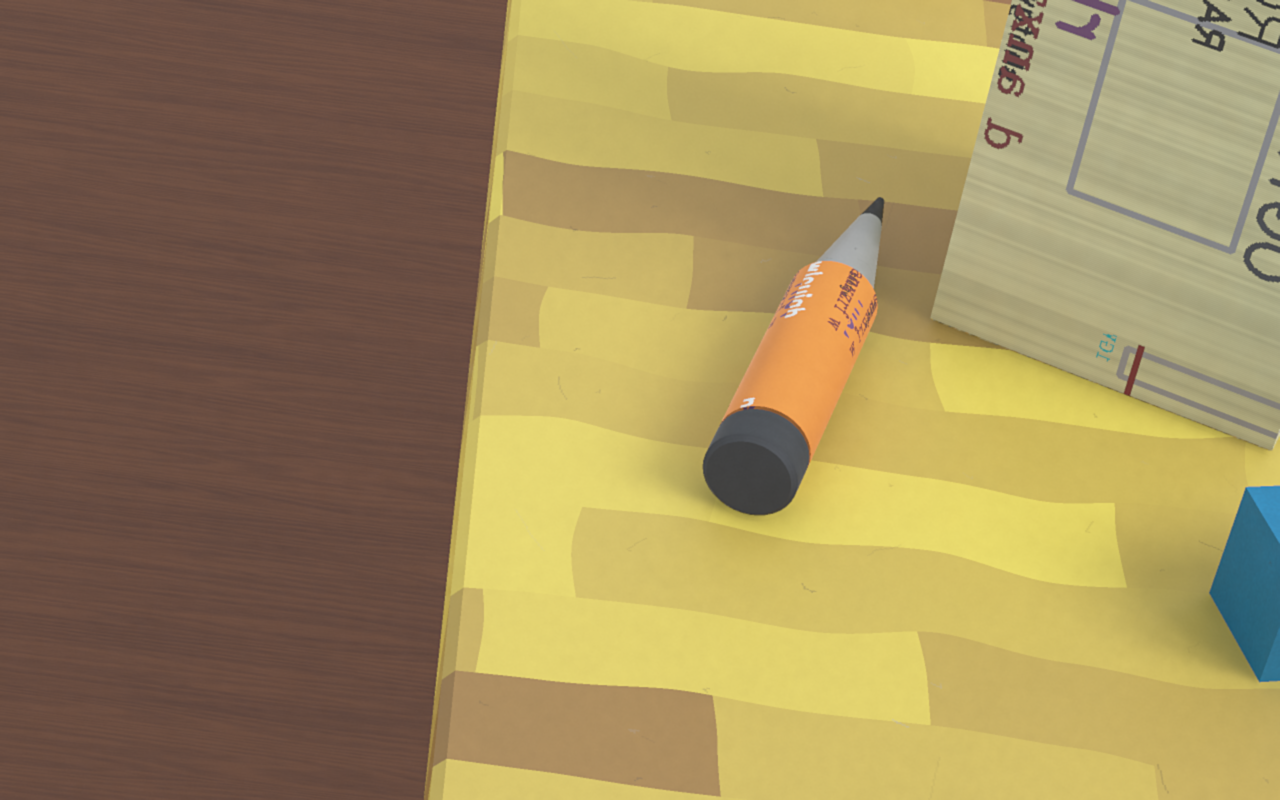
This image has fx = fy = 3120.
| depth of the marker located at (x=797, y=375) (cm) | 56.4 |
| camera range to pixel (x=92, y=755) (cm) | 172.7 |
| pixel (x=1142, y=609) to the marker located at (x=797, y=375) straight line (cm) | 7.4 |
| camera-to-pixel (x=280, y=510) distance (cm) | 191.7 |
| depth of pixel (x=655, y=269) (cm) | 61.5 |
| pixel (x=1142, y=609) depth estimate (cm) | 55.4 |
